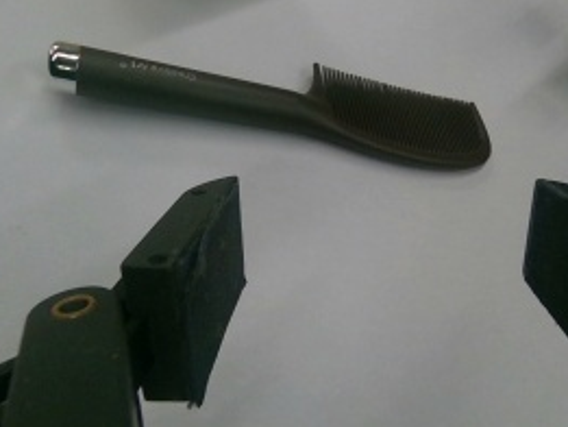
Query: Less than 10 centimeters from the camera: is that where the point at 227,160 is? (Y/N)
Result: N
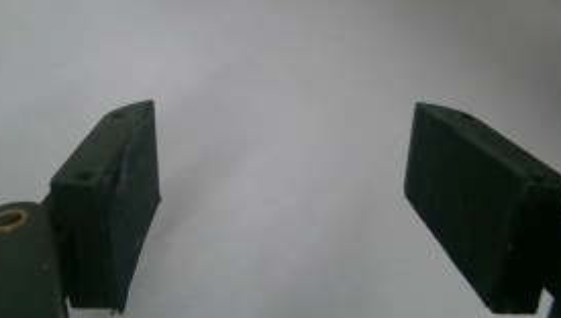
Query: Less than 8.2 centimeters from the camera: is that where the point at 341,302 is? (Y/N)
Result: N
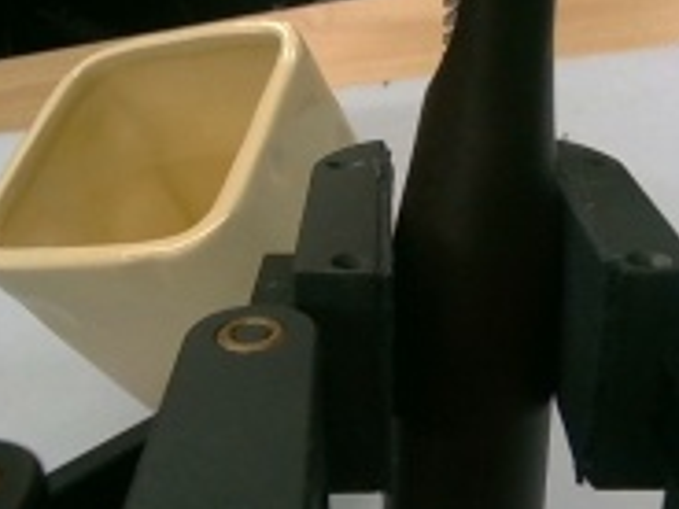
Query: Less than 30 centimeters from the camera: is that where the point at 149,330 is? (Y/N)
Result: Y
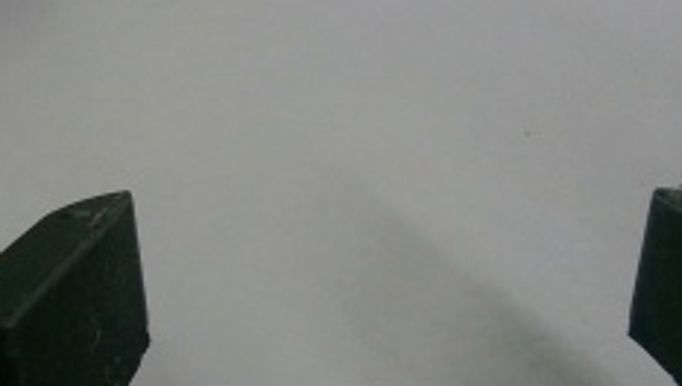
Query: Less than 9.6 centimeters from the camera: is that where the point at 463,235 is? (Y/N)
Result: N
